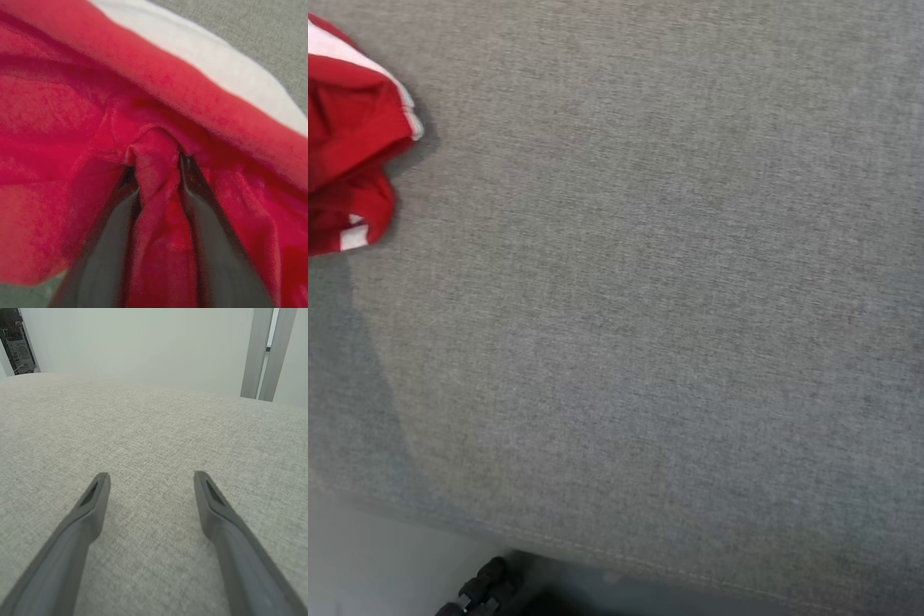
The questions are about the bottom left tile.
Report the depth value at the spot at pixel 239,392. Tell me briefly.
Looks like 21.7 in.

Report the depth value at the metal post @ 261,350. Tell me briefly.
Looks like 18.7 in.

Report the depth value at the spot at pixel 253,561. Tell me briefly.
Looks like 2.6 in.

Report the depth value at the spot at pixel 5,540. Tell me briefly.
Looks like 3.8 in.

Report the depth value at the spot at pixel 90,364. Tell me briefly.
Looks like 31.5 in.

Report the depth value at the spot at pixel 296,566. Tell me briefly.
Looks like 3.3 in.

